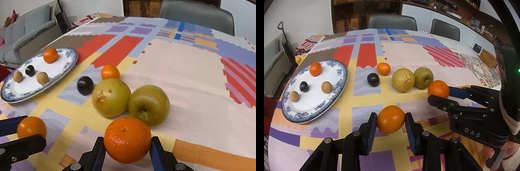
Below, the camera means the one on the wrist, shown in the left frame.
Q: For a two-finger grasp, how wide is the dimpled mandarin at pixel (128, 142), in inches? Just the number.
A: 1.5
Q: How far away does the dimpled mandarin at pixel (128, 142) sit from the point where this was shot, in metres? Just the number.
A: 0.098
